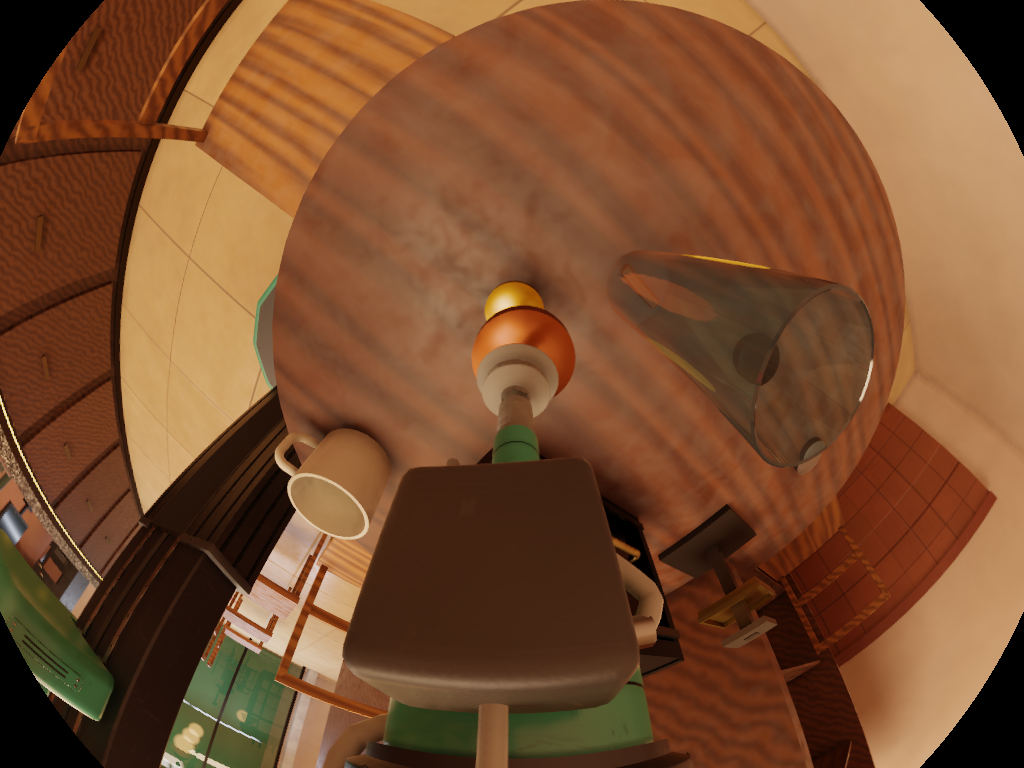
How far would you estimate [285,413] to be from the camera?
0.362 metres

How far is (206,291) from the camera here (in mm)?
998

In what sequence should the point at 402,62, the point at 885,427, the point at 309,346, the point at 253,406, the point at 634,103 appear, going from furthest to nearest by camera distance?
the point at 885,427 → the point at 253,406 → the point at 402,62 → the point at 309,346 → the point at 634,103

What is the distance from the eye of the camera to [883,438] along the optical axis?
1.188 metres

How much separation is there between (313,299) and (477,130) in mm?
229

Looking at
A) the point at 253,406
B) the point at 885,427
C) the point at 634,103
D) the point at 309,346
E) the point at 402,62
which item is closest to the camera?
the point at 634,103

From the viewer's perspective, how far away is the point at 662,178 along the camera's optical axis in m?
0.246

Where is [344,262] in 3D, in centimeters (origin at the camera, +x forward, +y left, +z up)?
(28.4, 16.2, 11.7)

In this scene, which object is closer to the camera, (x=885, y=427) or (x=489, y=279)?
(x=489, y=279)

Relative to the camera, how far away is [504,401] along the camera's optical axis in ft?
0.515

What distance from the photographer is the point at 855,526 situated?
3.667 feet

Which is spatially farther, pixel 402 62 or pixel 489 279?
pixel 402 62

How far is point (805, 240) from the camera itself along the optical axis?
25.6 cm

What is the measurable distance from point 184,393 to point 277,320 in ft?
5.806

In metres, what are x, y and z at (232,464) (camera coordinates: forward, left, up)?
(0.477, 0.534, -0.154)

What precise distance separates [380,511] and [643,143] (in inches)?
21.01

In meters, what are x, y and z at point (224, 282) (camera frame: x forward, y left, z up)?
(0.989, 1.182, 0.417)

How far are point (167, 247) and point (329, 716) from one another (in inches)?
110.19

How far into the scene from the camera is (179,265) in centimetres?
93.2

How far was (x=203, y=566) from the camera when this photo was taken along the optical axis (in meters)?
0.281

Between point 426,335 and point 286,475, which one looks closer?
point 426,335

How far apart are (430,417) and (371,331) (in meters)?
0.110

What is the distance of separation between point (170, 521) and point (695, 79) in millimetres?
930
